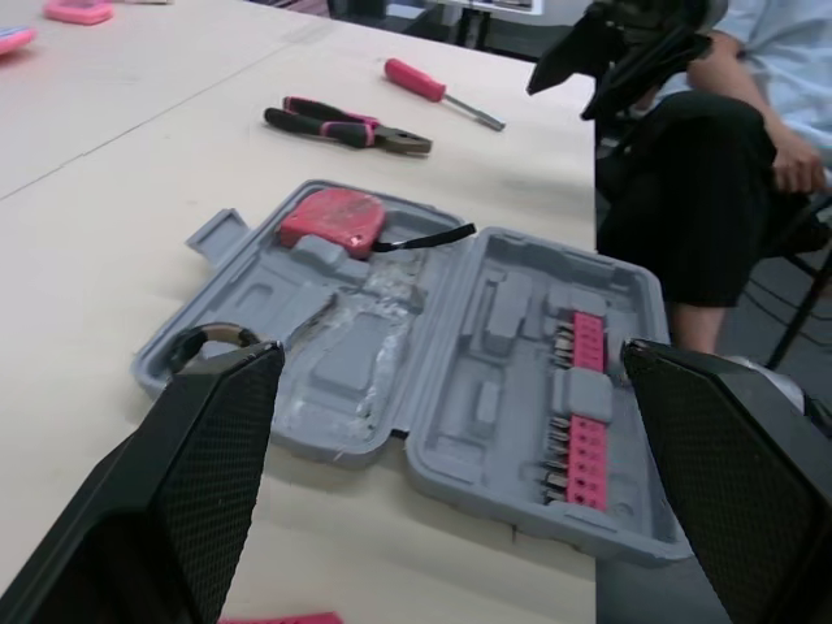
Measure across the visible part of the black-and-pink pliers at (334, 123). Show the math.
Actual span: about 15.3 cm
Opposite edges: (268, 108), (431, 147)
Span in the image = sqrt((431 - 268)^2 + (147 - 108)^2) = 168 px
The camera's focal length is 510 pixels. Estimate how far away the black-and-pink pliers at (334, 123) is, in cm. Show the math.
Depth = focal length * actual span / span in the image = 510 * 15.3 / 168 = 46.4 cm
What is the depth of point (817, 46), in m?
0.94
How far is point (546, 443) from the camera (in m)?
0.24
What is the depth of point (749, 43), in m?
1.00
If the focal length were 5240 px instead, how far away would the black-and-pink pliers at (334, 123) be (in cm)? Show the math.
Depth = focal length * actual span / span in the image = 5240 * 15.3 / 168 = 477.2 cm
